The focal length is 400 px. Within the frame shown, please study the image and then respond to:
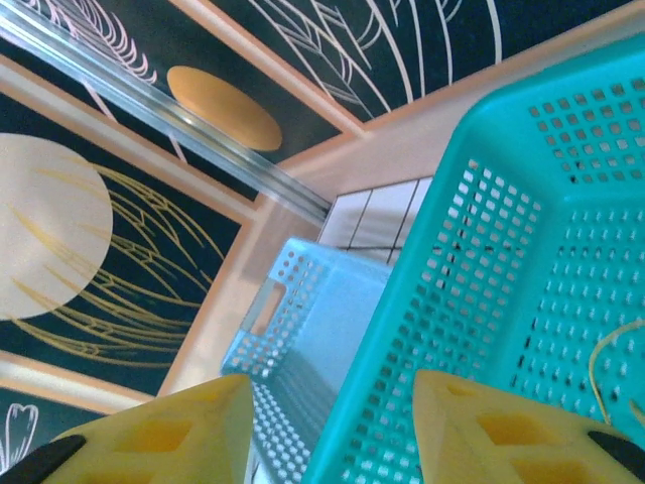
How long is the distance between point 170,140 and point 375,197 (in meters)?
0.335

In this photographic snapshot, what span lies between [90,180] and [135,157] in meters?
0.072

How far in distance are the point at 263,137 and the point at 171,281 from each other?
10.60 inches

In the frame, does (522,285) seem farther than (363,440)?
Yes

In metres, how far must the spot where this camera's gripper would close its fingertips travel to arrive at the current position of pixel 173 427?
0.036

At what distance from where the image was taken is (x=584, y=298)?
0.903ft

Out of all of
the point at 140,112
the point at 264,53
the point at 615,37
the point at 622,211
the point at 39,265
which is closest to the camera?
the point at 615,37

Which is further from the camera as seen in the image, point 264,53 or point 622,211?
point 264,53

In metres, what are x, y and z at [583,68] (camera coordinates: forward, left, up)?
(0.236, -0.156, 0.107)

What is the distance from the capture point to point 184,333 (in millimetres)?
642

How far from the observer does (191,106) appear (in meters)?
0.592

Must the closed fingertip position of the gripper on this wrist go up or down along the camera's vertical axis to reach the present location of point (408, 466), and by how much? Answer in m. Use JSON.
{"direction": "down", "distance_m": 0.121}

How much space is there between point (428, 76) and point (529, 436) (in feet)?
1.089

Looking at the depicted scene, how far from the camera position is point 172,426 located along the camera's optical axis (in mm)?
70

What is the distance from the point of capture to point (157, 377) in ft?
2.039

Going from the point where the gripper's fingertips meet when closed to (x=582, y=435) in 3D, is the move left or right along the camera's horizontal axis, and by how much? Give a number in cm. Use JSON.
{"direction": "right", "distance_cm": 3.9}

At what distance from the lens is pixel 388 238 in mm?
509

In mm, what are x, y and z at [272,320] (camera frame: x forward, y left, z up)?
(555, 69, -103)

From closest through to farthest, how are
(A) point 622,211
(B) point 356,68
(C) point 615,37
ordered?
(C) point 615,37 → (A) point 622,211 → (B) point 356,68

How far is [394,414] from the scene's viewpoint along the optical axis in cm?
27.7

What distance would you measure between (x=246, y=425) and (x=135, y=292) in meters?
0.586

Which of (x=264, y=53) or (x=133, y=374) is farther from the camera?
(x=133, y=374)

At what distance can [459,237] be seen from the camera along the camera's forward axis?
29.8 centimetres

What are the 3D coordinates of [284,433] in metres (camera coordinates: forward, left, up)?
(0.418, 0.040, -0.197)

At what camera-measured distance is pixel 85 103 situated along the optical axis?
571 millimetres

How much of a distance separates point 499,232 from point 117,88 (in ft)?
1.811

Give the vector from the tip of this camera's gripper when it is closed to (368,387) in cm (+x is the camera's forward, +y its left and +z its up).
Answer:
(17.9, -3.0, -6.2)
